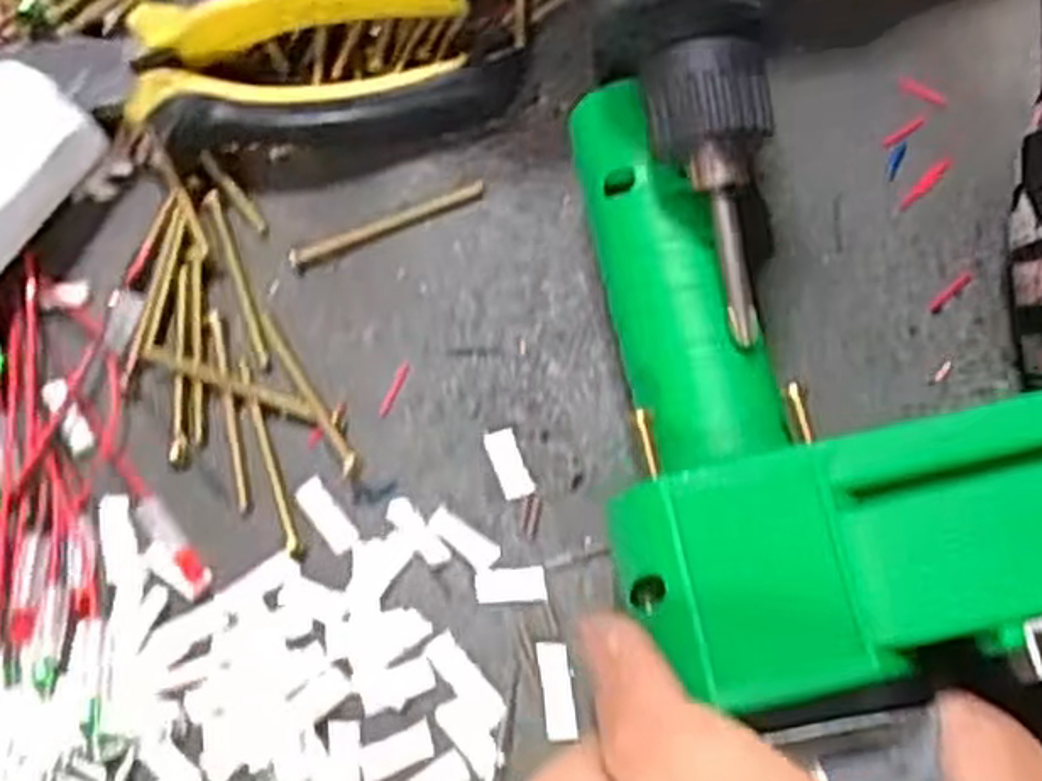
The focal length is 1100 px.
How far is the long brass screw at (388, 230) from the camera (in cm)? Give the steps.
Edges: (289, 263), (486, 189)
Real size ~ 5.8 cm
Size in the image = sqrt((486 - 289)**2 + (263 - 189)**2) = 210 px
Depth = focal length * real size / size in the image = 1100 * 5.8 / 210 = 30.4 cm
